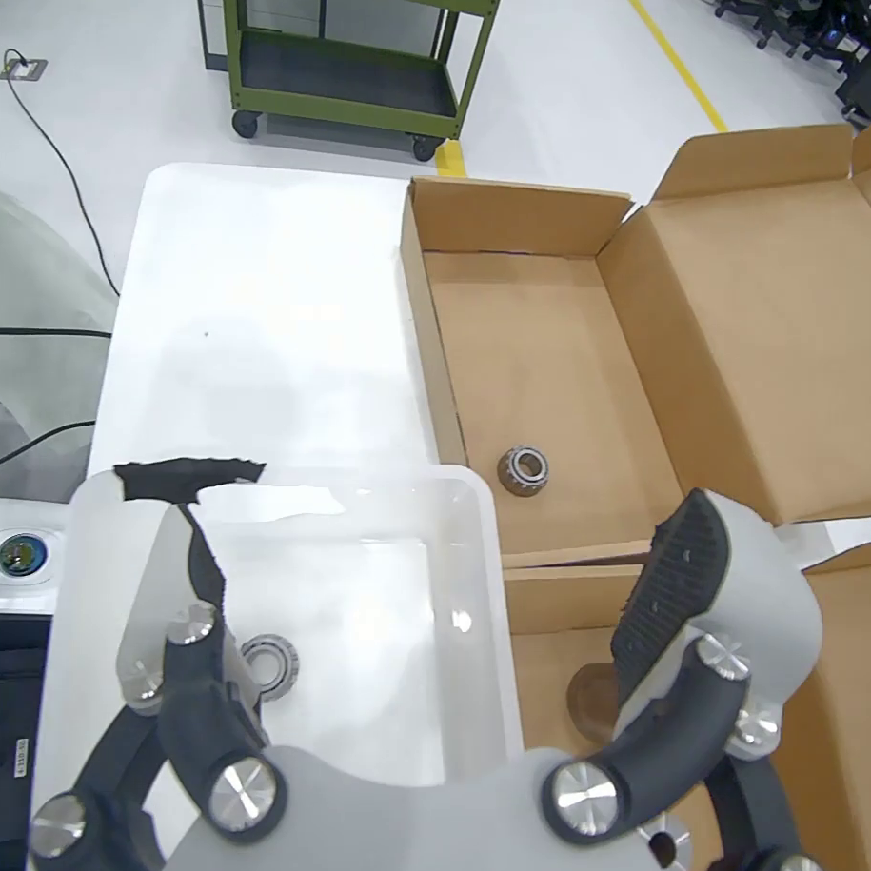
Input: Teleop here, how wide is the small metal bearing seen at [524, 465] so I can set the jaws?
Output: The width of the small metal bearing seen at [524, 465] is 3.7 centimeters.
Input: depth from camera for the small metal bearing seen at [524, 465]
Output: The small metal bearing seen at [524, 465] has a depth from the camera of 34.9 centimeters.
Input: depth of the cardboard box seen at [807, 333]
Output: In camera coordinates, the cardboard box seen at [807, 333] has a depth of 34.1 centimeters.
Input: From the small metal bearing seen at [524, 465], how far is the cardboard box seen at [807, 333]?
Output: The 3D distance between the small metal bearing seen at [524, 465] and the cardboard box seen at [807, 333] comes to 25.0 centimeters.
